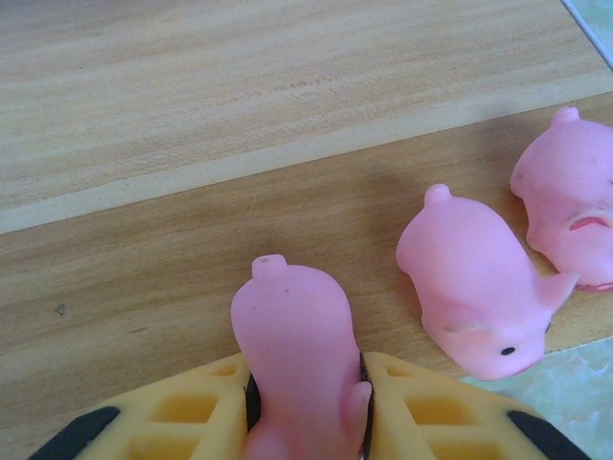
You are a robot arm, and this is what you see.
**Question:** depth check: the light wood shelf board at pixel (192, 144) vs the small pink plastic pig at pixel (292, 355), which is farther
**Answer:** That's the light wood shelf board.

**Question:** Less than 200 mm from the camera: is that where pixel (391, 273) is? (Y/N)
**Answer:** Y

**Question:** Straight-line distance, the small pink plastic pig at pixel (292, 355) to the light wood shelf board at pixel (192, 144)?
**Answer:** approx 91 mm

